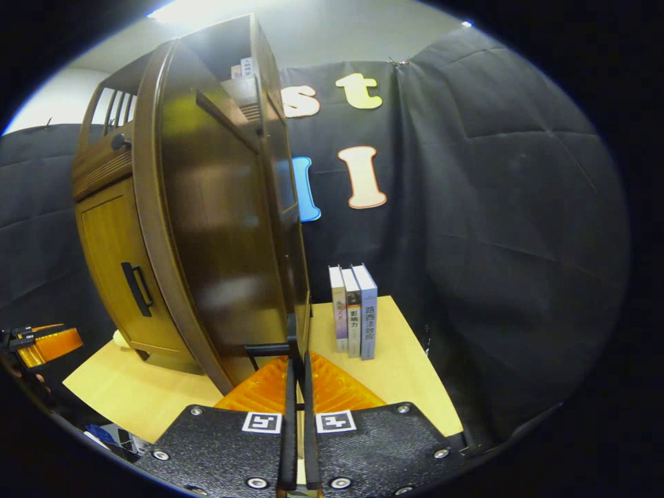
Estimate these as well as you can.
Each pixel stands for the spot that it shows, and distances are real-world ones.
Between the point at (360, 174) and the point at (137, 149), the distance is 99.4 centimetres.
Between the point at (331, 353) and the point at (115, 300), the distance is 64.6 centimetres.
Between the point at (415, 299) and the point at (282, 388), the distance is 107.6 centimetres.
